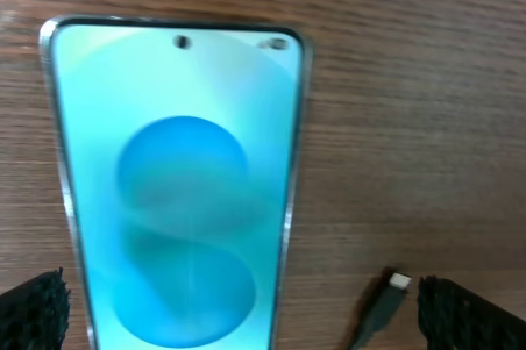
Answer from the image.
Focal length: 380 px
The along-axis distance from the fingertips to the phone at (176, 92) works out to 1.3 in.
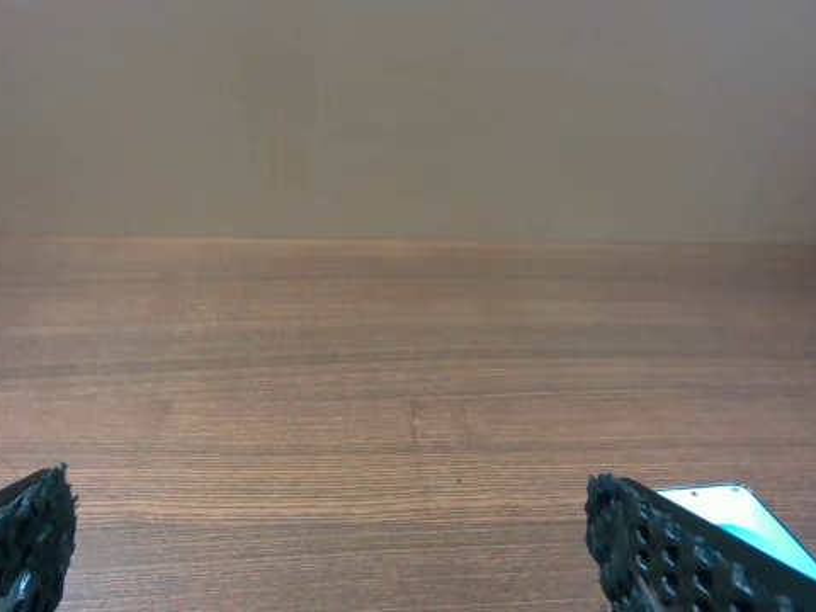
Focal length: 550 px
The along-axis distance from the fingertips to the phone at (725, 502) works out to 6.2 in.
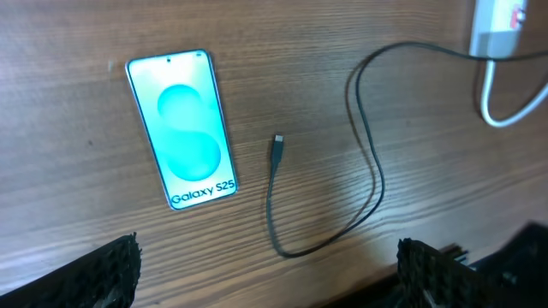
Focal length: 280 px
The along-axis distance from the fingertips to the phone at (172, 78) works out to 6.9 in.
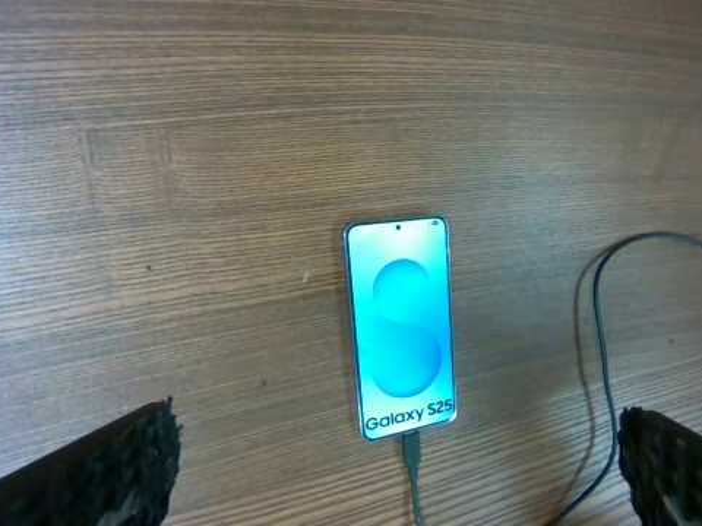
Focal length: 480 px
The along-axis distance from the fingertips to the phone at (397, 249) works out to 8.2 in.
